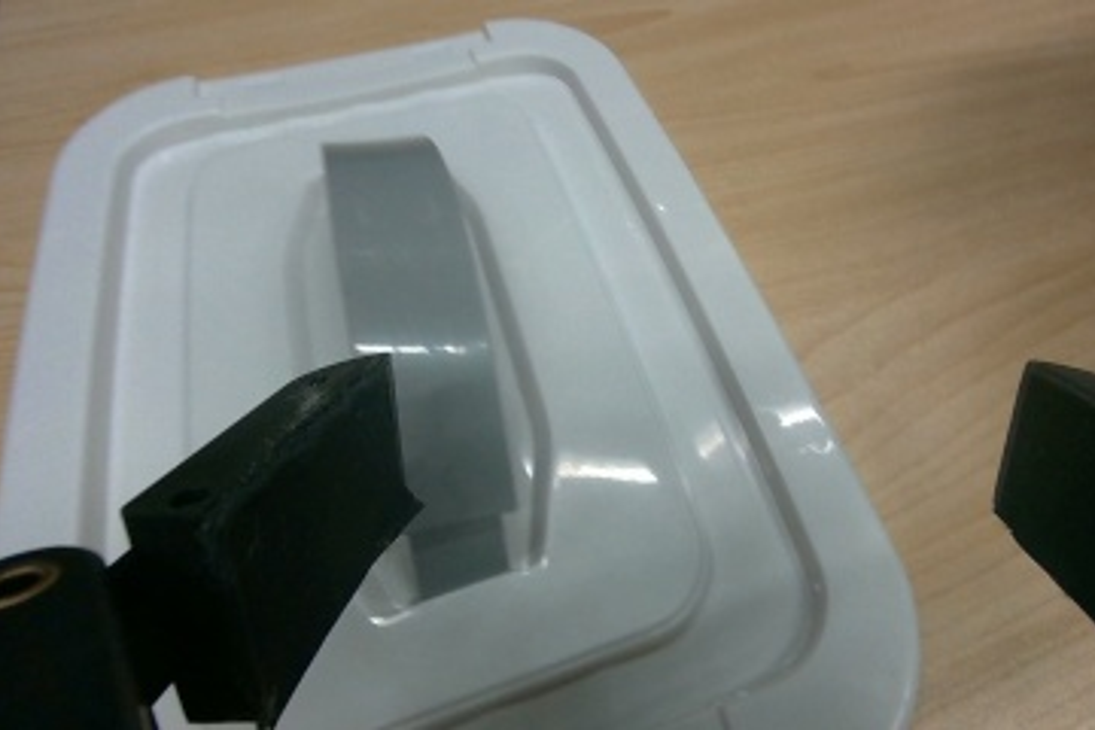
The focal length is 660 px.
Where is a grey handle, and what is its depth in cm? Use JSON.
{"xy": [412, 305], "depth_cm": 12.3}
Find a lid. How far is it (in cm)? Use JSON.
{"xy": [634, 305], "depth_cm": 17.8}
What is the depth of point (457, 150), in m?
0.201
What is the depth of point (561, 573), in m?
0.141
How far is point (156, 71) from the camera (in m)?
0.228
